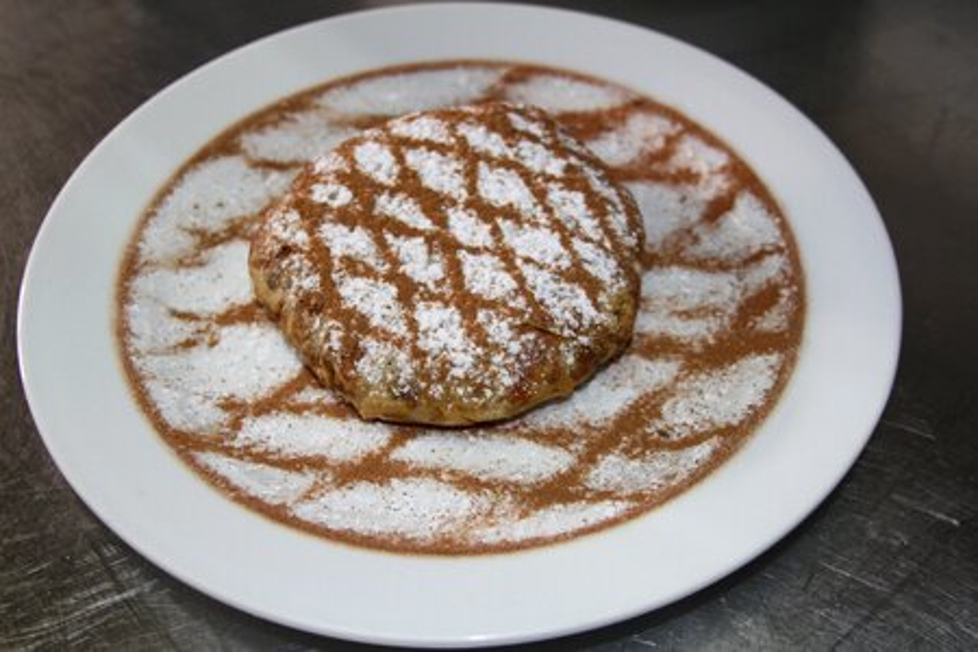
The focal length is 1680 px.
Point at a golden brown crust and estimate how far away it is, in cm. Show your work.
Pixel: (450, 266)
Opposite edges: (255, 279), (637, 253)
Apparent span = sqrt((637 - 255)^2 + (279 - 253)^2) = 383 px
Real span ≈ 11.8 cm
Depth = focal length * real span / apparent span = 1680 * 11.8 / 383 = 51.8 cm
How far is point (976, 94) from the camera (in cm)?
65.1
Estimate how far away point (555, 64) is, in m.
0.612
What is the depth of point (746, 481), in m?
0.474
